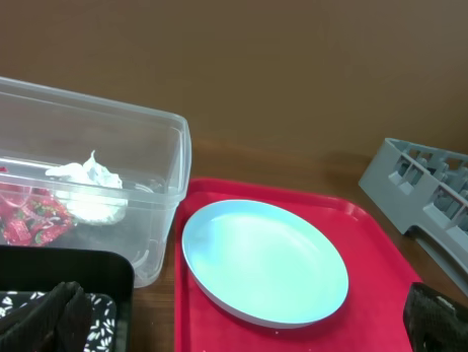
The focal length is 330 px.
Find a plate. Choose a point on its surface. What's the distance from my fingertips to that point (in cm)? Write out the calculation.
Where the fingertips would meet: at (244, 299), depth: about 9.5 cm
Plate: at (265, 264), depth: about 36.8 cm
Ahead = object depth - fingertip depth = 36.8 - 9.5 = 27.3 cm
Right of the fingertips: about 2.1 cm
Down from the fingertips: about 5.7 cm
Total distance = sqrt(ahead^2 + right^2 + down^2) = sqrt(27.3^2 + 2.1^2 + 5.7^2) = 28.0 cm
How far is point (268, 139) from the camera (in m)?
0.649
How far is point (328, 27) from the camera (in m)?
0.558
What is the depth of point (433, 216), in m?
0.478
